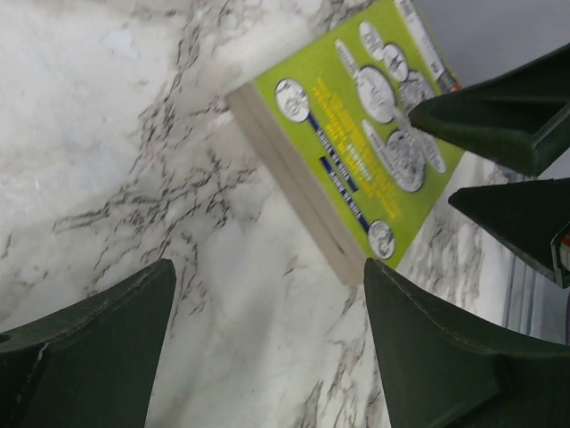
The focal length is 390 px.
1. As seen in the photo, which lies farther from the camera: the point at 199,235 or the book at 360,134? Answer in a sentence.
In terms of distance to the camera, between the point at 199,235 and the book at 360,134 the larger belongs to the book at 360,134.
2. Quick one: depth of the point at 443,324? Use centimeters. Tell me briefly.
The point at 443,324 sits 8.4 centimeters from the camera.
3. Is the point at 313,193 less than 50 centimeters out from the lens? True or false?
True
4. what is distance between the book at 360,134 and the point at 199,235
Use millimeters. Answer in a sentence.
The vector from the book at 360,134 to the point at 199,235 has a length of 113 millimeters.
